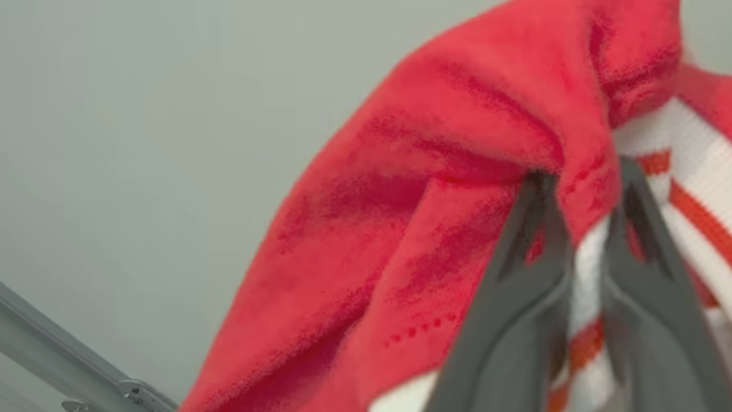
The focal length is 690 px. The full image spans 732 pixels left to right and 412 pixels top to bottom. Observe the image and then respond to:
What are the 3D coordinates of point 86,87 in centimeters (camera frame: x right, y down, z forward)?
(-21.9, -9.8, 62.0)

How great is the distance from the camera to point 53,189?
71.5 centimetres

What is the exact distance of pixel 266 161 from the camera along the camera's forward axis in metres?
0.633

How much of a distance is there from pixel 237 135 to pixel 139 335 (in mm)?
335

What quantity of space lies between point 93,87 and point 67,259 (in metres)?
0.228

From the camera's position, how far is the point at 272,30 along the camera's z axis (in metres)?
0.543

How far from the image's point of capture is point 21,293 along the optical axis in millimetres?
823

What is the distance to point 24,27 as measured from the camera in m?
0.594

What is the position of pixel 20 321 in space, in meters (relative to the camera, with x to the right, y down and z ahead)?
(-0.320, 0.108, 0.771)

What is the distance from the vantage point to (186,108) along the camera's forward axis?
61.3 cm

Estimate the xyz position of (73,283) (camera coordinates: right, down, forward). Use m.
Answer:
(-0.284, 0.075, 0.797)

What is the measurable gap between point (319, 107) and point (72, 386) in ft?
1.348

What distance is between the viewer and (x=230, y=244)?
28.15 inches

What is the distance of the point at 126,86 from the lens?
0.611m

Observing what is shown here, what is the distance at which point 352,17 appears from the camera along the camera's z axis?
51.8 centimetres

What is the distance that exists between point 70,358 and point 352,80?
1.450 feet
